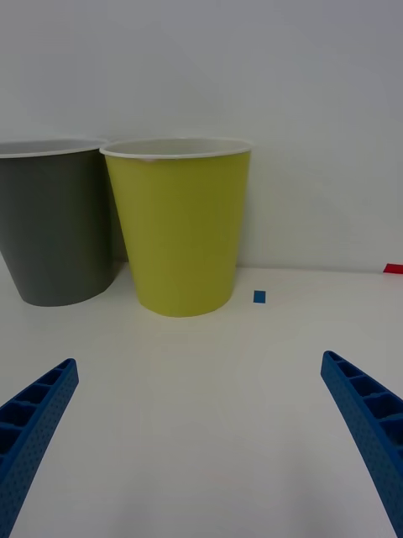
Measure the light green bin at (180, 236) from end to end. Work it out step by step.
Actual size ≈ 28.6 cm
Opposite edges: (175, 139), (175, 317)
Size in pixels = 317 - 139 = 178 px
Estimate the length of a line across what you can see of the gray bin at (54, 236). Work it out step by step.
Actual size ≈ 28.2 cm
Opposite edges: (56, 140), (64, 305)
Size in pixels = √((64 - 56)² + (305 - 140)²) = 165 px
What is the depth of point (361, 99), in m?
0.483
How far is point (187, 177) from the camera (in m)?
0.375
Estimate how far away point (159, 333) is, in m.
0.454
